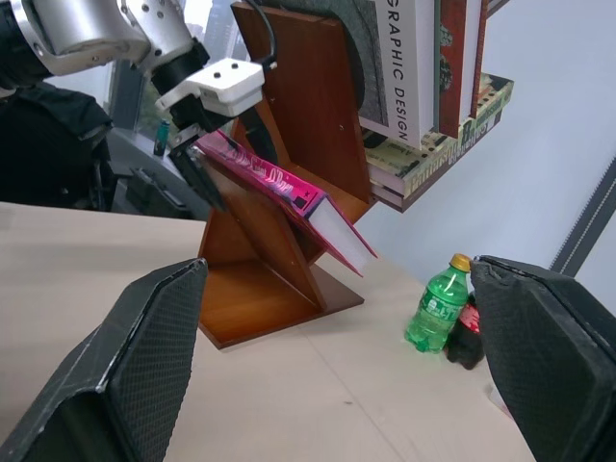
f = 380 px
If I'm looking through this camera, how far away is the book @ x=290, y=192? In cm, please. Don't guess: give "can't see it" if it isn't shown.
34.4 cm
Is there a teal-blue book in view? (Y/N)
N
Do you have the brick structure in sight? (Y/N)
N
